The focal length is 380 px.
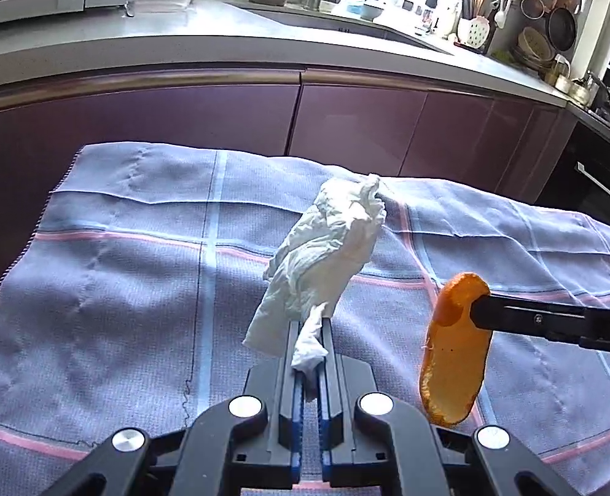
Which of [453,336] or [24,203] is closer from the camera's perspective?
[453,336]

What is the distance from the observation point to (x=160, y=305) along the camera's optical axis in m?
0.199

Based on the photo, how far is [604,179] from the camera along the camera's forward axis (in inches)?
48.88

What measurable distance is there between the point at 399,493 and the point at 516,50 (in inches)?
89.59

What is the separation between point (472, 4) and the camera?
1.329 m

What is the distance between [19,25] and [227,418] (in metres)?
0.664

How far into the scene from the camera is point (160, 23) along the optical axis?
1.511 feet

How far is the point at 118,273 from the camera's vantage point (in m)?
0.209

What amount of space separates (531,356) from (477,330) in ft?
0.346

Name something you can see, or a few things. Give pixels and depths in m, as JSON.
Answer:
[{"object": "desk", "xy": [104, 281], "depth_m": 0.200}]

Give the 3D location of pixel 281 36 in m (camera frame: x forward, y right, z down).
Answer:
(0.504, -0.036, -0.314)

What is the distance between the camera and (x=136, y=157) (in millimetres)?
303

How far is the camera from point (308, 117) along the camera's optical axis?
626 mm

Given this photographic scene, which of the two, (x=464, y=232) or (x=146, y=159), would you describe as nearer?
(x=146, y=159)

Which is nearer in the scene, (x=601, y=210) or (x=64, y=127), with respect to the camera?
(x=64, y=127)

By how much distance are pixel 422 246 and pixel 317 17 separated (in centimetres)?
93.1

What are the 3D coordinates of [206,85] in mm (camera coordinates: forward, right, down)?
(483, -138, -226)

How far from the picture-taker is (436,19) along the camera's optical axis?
1428 mm
